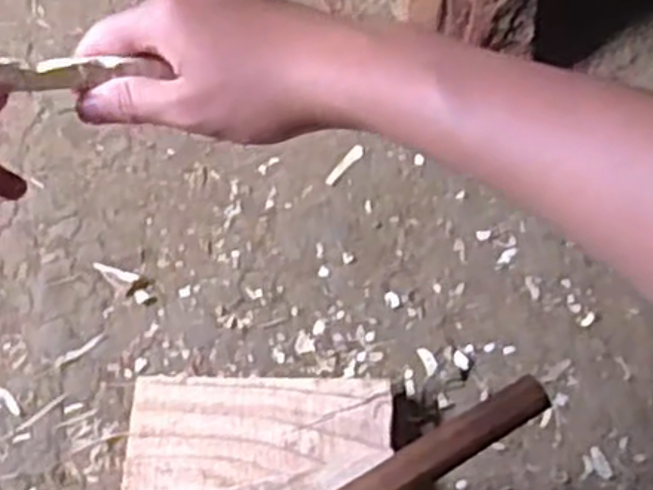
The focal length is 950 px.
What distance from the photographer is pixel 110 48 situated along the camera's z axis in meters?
0.44

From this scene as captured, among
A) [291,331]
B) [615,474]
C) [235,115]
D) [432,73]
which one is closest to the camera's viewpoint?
[432,73]

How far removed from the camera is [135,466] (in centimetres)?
71.7

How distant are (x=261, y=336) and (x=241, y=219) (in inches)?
4.49

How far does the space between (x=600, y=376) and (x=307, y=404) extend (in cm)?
23.3

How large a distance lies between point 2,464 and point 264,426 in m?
0.22

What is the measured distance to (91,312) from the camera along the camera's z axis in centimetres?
81.1

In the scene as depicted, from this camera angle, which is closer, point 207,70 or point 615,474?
point 207,70

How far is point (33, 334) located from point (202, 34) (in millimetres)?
464

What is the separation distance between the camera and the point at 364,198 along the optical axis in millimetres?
836

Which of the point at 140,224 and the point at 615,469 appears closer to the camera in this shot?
the point at 615,469

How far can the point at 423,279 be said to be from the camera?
0.80m

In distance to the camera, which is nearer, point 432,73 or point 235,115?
point 432,73

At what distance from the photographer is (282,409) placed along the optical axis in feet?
2.36

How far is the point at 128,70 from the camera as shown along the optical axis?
45.3cm

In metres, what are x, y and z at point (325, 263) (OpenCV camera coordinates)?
(0.000, 0.016, 0.811)

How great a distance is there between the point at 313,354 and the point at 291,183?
6.34 inches

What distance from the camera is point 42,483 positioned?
758 mm

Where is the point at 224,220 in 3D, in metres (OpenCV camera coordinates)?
(-0.089, -0.022, 0.843)

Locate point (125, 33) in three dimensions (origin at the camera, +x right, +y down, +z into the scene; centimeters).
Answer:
(-9.2, -9.7, 43.6)

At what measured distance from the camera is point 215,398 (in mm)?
728

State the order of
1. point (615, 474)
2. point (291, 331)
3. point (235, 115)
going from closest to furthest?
point (235, 115) < point (615, 474) < point (291, 331)

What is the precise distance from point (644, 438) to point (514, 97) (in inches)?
18.09
